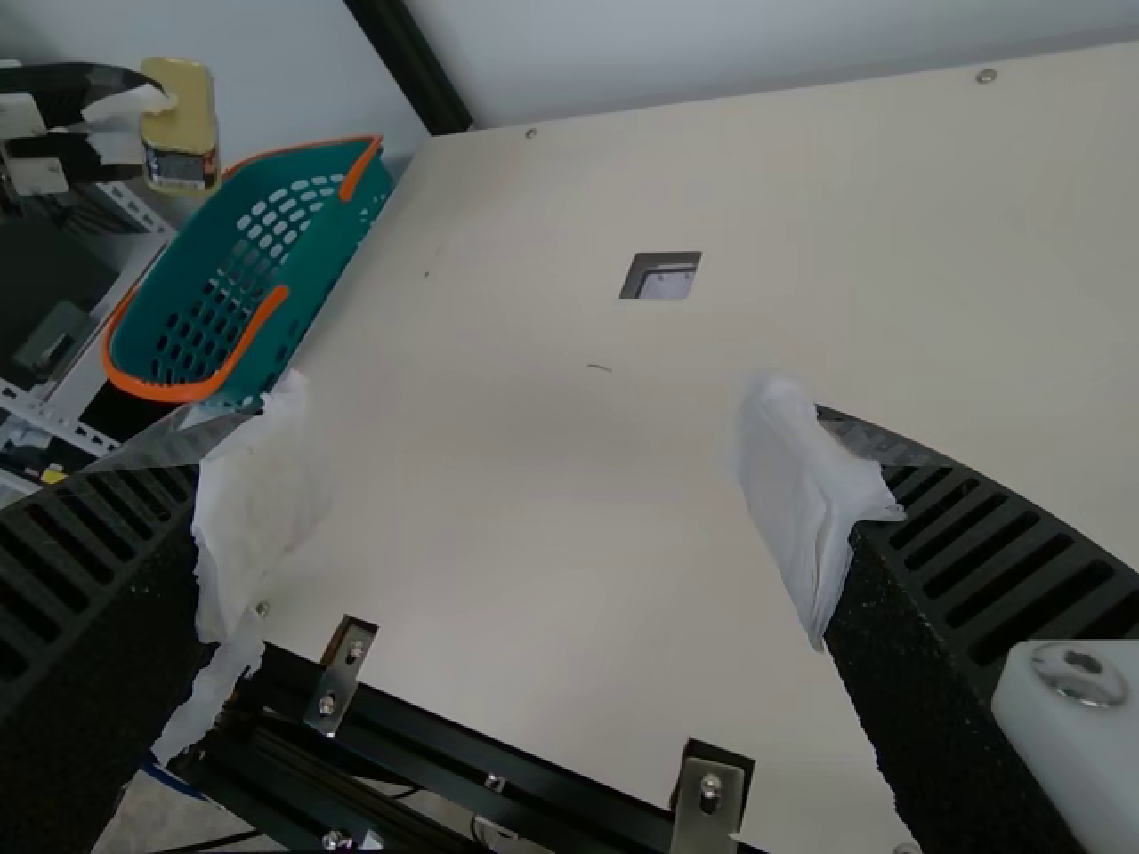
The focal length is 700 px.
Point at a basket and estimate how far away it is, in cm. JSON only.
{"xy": [210, 328], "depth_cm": 90.6}
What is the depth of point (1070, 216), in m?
0.463
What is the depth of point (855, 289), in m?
0.503
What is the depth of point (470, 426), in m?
0.586
